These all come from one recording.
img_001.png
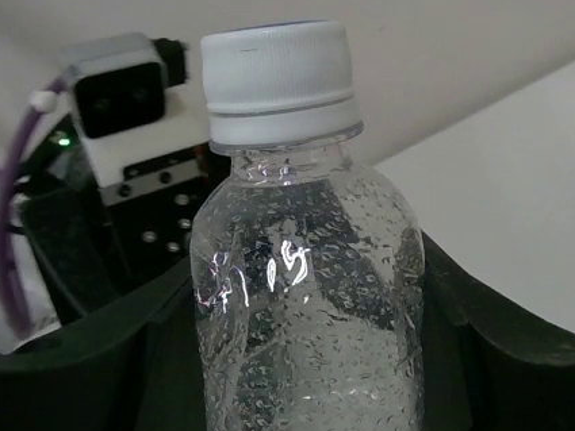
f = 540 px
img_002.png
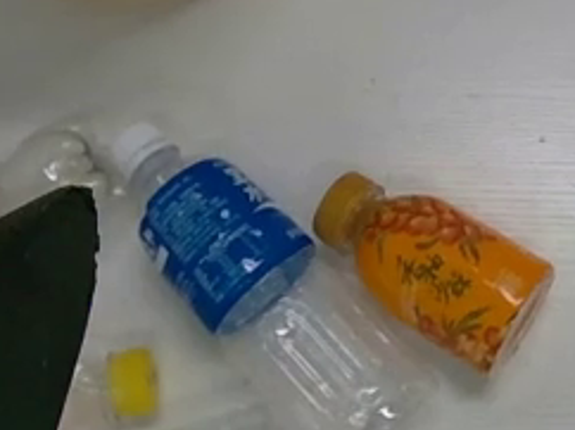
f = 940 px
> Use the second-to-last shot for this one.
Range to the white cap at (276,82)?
3.9in
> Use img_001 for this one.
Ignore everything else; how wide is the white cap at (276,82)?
1.2in
